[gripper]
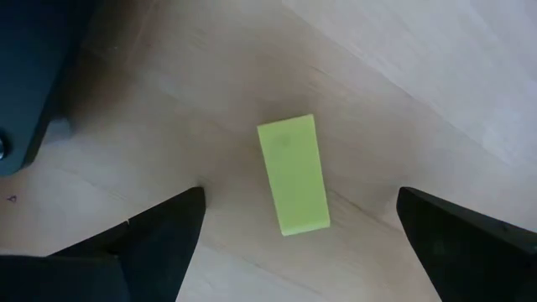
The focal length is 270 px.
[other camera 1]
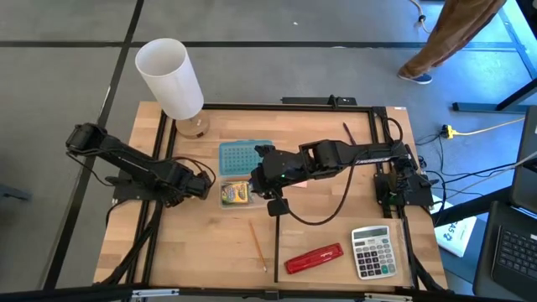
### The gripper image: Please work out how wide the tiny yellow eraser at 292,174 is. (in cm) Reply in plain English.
The width of the tiny yellow eraser at 292,174 is 2.1 cm.

